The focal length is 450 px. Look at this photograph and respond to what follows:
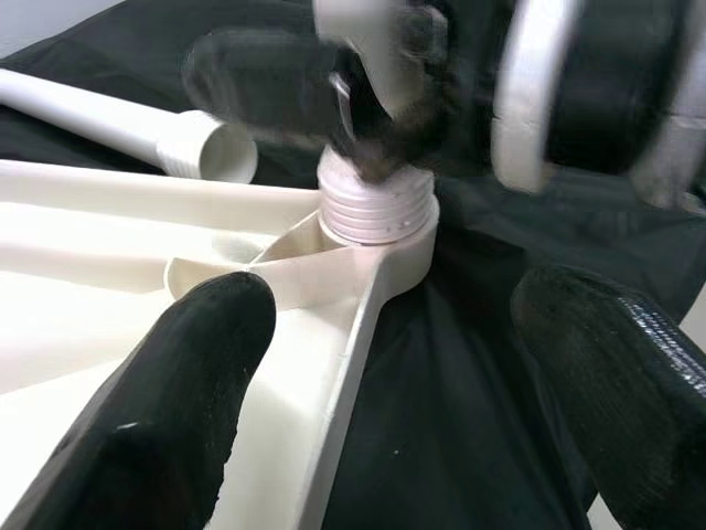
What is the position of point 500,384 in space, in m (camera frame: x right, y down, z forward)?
(0.062, 0.053, 0.196)

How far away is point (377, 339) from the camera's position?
0.212 meters

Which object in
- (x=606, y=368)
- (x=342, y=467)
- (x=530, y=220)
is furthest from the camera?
(x=530, y=220)

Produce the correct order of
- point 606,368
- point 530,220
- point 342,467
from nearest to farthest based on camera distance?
point 606,368
point 342,467
point 530,220

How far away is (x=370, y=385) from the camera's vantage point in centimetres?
19.7

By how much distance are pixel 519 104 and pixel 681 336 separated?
55 millimetres

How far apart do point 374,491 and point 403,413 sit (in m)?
0.033

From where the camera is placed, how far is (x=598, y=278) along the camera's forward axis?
8.0cm

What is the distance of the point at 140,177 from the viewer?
0.237 metres

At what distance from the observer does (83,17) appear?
1.687 feet

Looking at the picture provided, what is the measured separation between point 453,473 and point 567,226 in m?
0.167

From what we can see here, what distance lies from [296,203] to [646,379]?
0.606 feet

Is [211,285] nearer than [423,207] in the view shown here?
Yes

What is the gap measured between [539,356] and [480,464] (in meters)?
0.105

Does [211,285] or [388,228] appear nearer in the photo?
[211,285]

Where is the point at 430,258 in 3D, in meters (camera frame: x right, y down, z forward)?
(0.036, -0.003, 0.229)

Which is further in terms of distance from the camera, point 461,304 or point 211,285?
point 461,304

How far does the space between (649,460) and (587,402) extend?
0.013 meters

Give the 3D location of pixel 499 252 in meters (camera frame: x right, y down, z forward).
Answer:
(0.078, -0.007, 0.252)

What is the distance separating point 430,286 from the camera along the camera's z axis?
0.235 meters

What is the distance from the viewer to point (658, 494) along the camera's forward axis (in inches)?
2.37

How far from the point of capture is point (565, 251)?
25.4cm

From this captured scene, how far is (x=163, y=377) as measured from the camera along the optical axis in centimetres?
6.1
